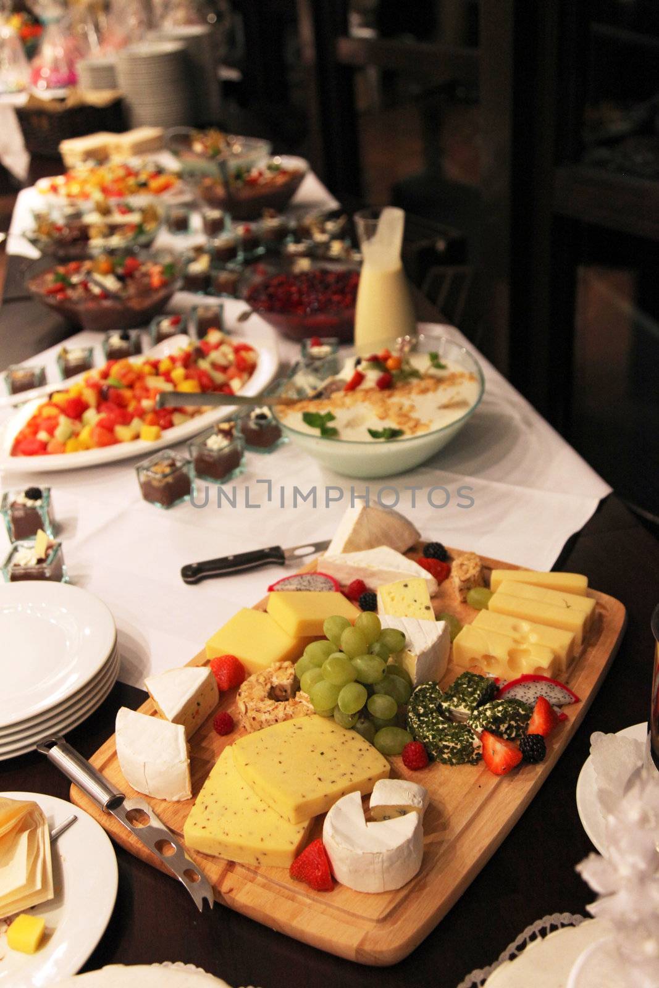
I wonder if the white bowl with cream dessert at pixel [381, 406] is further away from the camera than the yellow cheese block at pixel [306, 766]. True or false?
True.
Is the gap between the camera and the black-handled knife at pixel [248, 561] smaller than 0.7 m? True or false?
False.
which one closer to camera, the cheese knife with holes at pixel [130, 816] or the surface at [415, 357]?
The cheese knife with holes at pixel [130, 816].
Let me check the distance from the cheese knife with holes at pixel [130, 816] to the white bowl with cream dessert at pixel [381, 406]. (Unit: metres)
0.73 m.
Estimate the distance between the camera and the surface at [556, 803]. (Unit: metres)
1.31 m.
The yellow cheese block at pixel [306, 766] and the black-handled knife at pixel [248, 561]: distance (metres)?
0.42 m.
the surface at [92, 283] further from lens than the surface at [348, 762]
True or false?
True.
